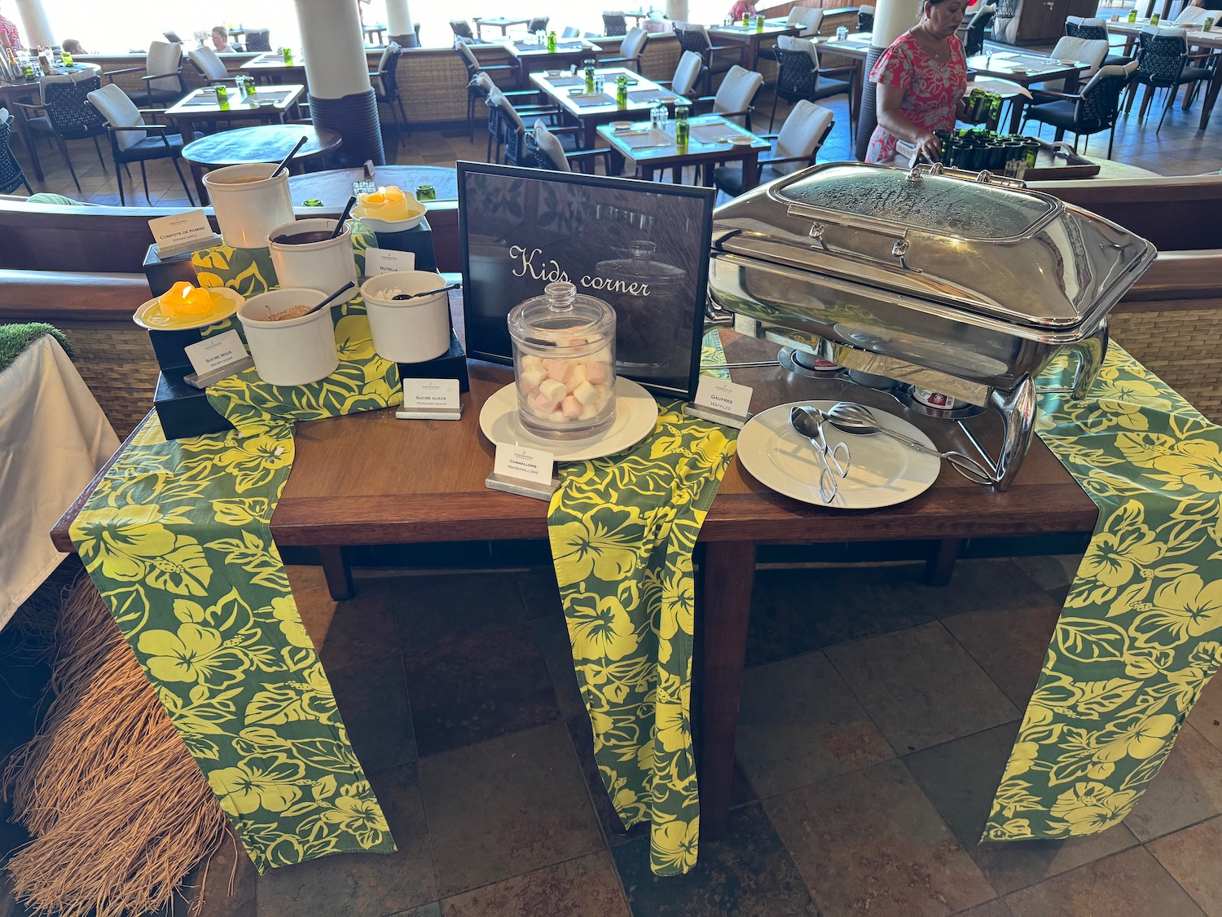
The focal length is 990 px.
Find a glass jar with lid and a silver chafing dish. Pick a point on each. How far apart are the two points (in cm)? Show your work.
Glass jar with lid: pixel (564, 363), depth ≈ 138.1 cm
Silver chafing dish: pixel (925, 280), depth ≈ 127.5 cm
Gap across the image ≈ 48.1 cm
Depth gap = 138.1 - 127.5 = 10.6 cm
Distance = √(gap across the image² + depth gap²) = √(48.1² + 10.6²) = 49.3 cm
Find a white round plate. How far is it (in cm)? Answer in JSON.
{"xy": [865, 467], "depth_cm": 140.0}
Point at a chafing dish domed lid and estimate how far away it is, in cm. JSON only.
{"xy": [940, 240], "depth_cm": 130.4}
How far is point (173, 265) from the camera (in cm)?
158.6
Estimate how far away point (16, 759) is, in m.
1.936
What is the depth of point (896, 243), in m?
1.317
